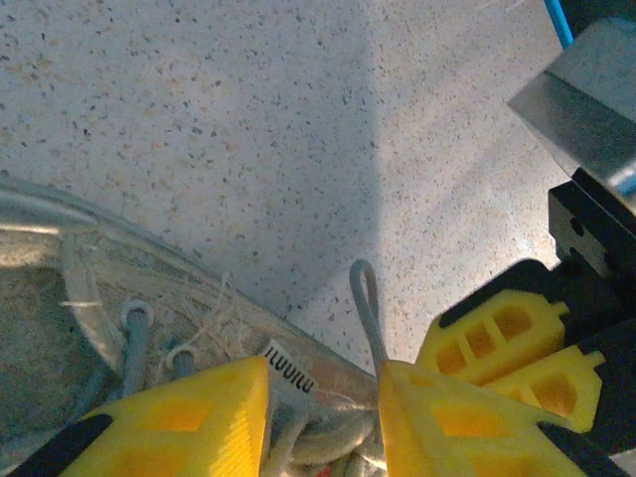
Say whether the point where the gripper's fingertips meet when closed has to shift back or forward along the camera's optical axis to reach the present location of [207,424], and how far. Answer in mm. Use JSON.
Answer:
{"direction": "back", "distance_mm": 31}

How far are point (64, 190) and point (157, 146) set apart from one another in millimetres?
40

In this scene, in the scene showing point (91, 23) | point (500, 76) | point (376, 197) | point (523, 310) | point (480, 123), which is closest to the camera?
point (523, 310)

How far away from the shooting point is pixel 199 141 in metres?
0.176

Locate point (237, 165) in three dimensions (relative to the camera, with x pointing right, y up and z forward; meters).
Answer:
(-0.039, 0.035, 0.185)

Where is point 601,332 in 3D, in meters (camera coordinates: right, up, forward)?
(0.073, -0.024, 0.099)

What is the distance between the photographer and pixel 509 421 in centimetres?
6.3

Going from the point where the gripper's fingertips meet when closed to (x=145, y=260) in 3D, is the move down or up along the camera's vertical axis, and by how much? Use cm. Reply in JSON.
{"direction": "up", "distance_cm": 2.7}

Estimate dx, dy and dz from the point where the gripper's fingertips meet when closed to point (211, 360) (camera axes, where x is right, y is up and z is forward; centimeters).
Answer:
(-3.3, -0.2, 2.1)

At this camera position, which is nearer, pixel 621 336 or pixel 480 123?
pixel 621 336

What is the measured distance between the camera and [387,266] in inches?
9.26

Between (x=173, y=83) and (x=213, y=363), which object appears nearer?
(x=213, y=363)

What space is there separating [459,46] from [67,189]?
0.317 m

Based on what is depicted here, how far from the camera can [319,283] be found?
0.668 feet

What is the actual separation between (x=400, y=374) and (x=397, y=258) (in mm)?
166

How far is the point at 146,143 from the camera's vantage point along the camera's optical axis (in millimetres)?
162

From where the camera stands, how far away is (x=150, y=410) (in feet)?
0.217

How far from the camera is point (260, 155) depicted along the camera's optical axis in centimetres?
19.4

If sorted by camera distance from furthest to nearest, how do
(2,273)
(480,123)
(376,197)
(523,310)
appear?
(480,123)
(376,197)
(523,310)
(2,273)

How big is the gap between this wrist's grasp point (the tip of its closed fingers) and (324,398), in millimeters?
43

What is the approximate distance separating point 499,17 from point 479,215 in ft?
0.726

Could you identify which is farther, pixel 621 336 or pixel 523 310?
pixel 523 310

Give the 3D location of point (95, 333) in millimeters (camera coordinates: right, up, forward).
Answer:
(-57, -24, 98)

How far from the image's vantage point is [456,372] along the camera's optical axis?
12.3cm

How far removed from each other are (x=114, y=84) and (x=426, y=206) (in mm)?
197

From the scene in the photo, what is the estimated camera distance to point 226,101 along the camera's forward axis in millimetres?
187

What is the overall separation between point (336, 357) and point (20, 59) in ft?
0.522
